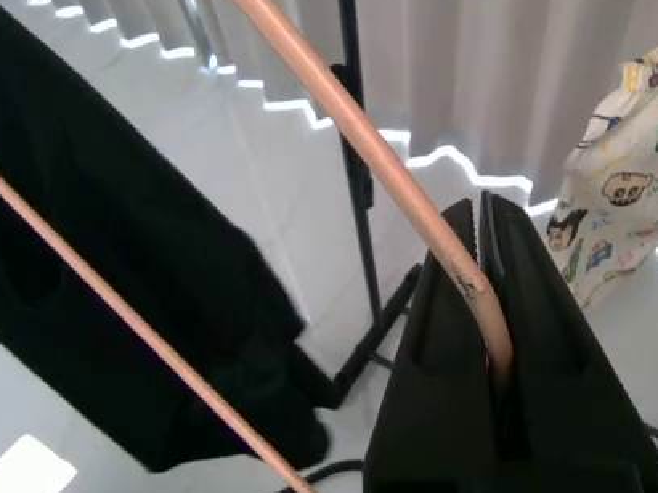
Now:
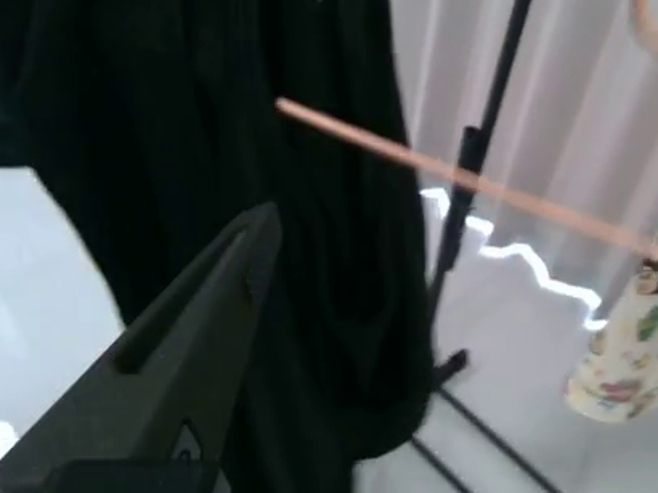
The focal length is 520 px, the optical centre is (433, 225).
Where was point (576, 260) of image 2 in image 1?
[500, 152]
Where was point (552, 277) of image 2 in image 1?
[481, 173]
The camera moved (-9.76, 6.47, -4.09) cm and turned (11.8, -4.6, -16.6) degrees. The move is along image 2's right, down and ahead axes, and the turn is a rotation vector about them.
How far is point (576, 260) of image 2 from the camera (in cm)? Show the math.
In image 1: (500, 152)
Lens distortion: small
Corrected for the turn = (500, 152) rotated by (-11.8, 4.6, 16.6) degrees = (545, 286)
Parallax in x = 545 - 576 = -31 px
Pixels from centre = 545 - 433 = 112 px
Depth = (focal length · move right - pixels from centre · move ahead) / parallax = (520 · (-9.76) - 112 · (-4.09)) / (-31) = (-5075.2 - (-458.08)) / (-31) = -4617.12 / (-31) = 148.9 cm
